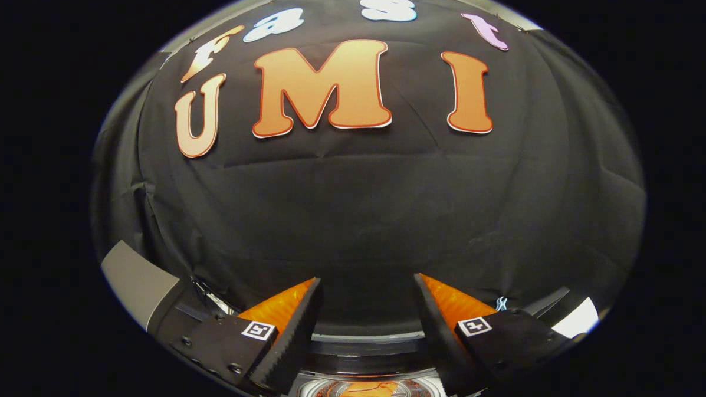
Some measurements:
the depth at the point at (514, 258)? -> Approximately 24.4 in.
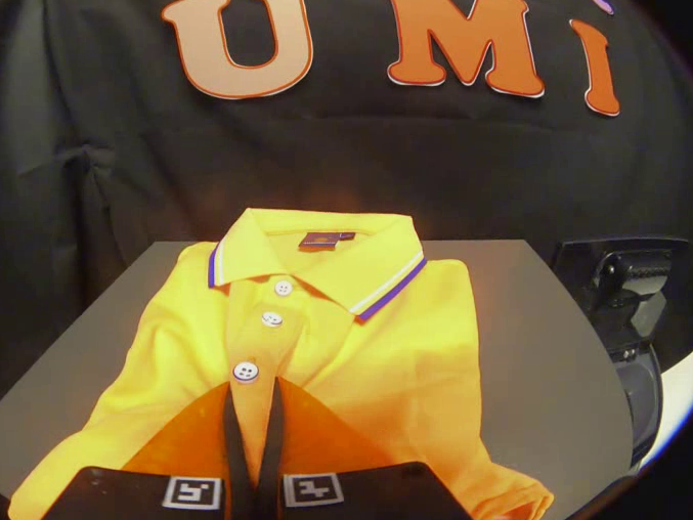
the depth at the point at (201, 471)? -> Approximately 2.7 in.
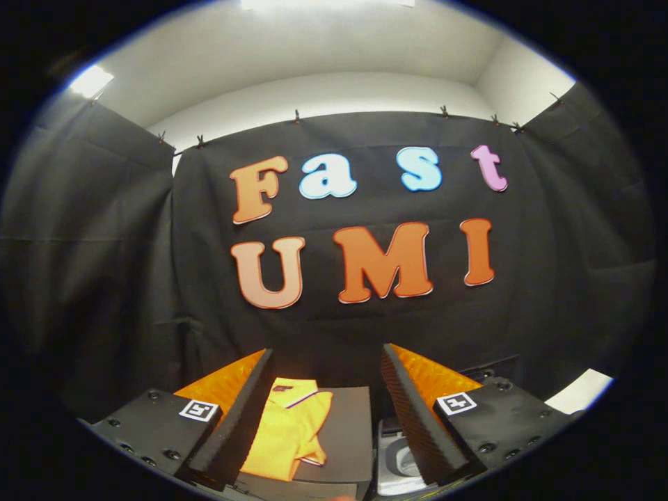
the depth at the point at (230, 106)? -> Approximately 48.7 in.
